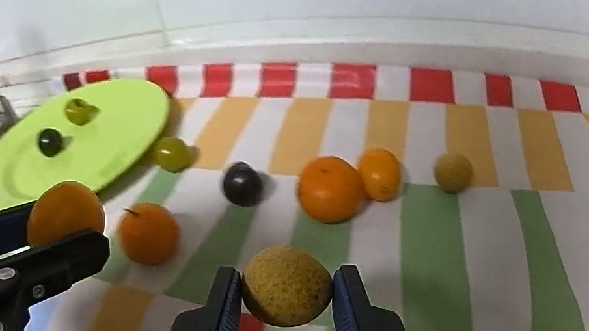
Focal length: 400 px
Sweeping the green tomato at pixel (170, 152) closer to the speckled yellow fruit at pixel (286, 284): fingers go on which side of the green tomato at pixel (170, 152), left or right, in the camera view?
left

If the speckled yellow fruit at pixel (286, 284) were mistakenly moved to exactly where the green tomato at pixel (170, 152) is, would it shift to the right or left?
left

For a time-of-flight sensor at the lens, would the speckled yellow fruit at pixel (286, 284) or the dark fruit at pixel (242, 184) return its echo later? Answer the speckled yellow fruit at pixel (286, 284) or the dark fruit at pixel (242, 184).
the dark fruit

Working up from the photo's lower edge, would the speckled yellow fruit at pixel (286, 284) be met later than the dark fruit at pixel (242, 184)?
no

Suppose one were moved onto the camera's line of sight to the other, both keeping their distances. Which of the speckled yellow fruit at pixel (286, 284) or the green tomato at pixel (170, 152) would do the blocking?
the speckled yellow fruit

